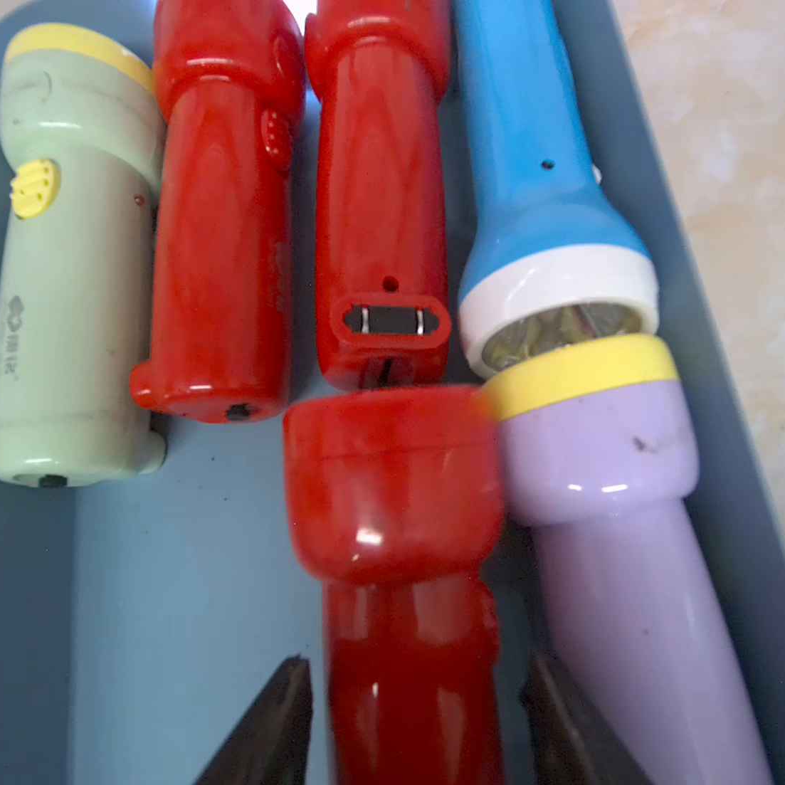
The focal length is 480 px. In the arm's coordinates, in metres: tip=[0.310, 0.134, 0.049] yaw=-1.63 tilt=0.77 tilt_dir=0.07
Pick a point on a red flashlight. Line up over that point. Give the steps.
Red flashlight: pixel (396, 502)
Where the gripper would land: (422, 684)
Error right in the picture ≈ -0.003 m
Error up in the picture ≈ 0.031 m
Picture right, in the arm's axes = (cos(yaw), sin(yaw)) = (cos(-1.63), sin(-1.63)) = (-0.059, -0.998)
Picture up, in the arm's axes = (-sin(yaw), cos(yaw)) = (0.998, -0.059)
Move = error right × picture right + error up × picture up = -0.003 × (-0.059, -0.998) + 0.031 × (0.998, -0.059) = (0.031, 0.001) m
New position = tip + move = (0.310, 0.134) + (0.031, 0.001) = (0.341, 0.135) m
Distance to move = √(0.031² + 0.001²) = 0.031 m
Lined up to begin with (within 0.02 m)? 0.031 ≥ 0.02, so no
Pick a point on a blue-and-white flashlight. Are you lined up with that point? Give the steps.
Blue-and-white flashlight: pixel (536, 148)
Where the gripper would land: (422, 684)
Error right in the picture ≈ 0.029 m
Error up in the picture ≈ 0.115 m
Picture right, in the arm's axes = (cos(yaw), sin(yaw)) = (cos(-1.63), sin(-1.63)) = (-0.059, -0.998)
Picture up, in the arm's axes = (-sin(yaw), cos(yaw)) = (0.998, -0.059)
Move = error right × picture right + error up × picture up = 0.029 × (-0.059, -0.998) + 0.115 × (0.998, -0.059) = (0.113, -0.036) m
New position = tip + move = (0.310, 0.134) + (0.113, -0.036) = (0.423, 0.098) m
Distance to move = √(0.113² + (-0.036)²) = 0.119 m
Lined up (within 0.02 m)? 0.119 ≥ 0.02, so no
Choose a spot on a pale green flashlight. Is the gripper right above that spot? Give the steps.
Pale green flashlight: pixel (70, 296)
Where the gripper would land: (422, 684)
Error right in the picture ≈ -0.094 m
Error up in the picture ≈ 0.085 m
Picture right, in the arm's axes = (cos(yaw), sin(yaw)) = (cos(-1.63), sin(-1.63)) = (-0.059, -0.998)
Picture up, in the arm's axes = (-sin(yaw), cos(yaw)) = (0.998, -0.059)
Move = error right × picture right + error up × picture up = -0.094 × (-0.059, -0.998) + 0.085 × (0.998, -0.059) = (0.090, 0.089) m
New position = tip + move = (0.310, 0.134) + (0.090, 0.089) = (0.400, 0.223) m
Distance to move = √(0.090² + 0.089²) = 0.127 m
Lined up (within 0.02 m)? 0.127 ≥ 0.02, so no
